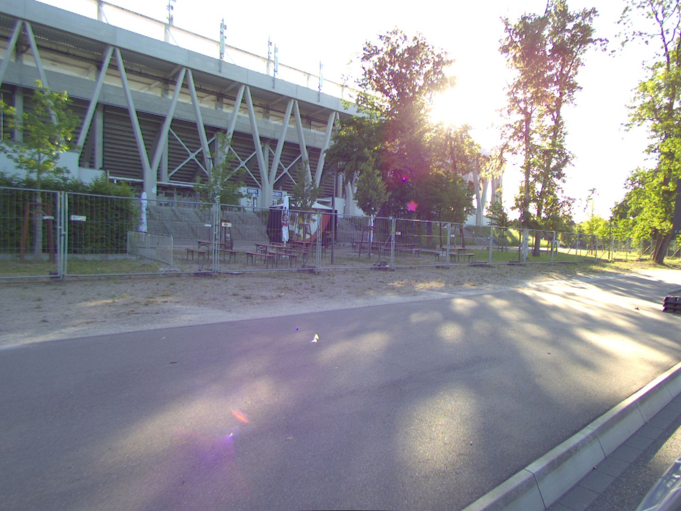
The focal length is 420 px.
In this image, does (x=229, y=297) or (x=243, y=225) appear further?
(x=243, y=225)

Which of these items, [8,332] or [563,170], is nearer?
[8,332]

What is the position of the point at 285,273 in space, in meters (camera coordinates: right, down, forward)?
(-1.66, 0.52, 12.83)

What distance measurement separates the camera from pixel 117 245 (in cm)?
1566

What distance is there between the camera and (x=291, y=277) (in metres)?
12.3

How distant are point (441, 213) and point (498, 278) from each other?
23.4 m

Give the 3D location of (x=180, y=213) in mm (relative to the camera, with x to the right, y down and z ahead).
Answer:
(-18136, -4521, 48176)

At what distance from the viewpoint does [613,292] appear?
40.3 ft

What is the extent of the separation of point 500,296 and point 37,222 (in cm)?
1308

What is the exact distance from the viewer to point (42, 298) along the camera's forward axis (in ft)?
24.1

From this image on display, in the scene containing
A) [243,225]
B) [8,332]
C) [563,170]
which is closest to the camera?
[8,332]

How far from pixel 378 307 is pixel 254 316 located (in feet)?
8.10

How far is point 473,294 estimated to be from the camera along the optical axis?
10.5 meters

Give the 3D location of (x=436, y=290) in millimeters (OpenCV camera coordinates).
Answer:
(2503, 872, 11011)

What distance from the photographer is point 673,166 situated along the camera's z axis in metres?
31.9

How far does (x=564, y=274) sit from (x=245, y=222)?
41.0 metres

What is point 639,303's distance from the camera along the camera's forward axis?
10.1 metres

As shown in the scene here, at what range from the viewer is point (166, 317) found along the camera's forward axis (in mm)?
6443

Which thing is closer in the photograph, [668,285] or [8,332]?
[8,332]

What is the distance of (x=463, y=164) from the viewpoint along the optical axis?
133 feet

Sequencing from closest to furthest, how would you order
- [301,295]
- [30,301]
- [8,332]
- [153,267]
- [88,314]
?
[8,332], [88,314], [30,301], [301,295], [153,267]

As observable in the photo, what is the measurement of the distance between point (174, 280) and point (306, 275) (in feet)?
12.5

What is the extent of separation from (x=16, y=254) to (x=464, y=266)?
16.9 m
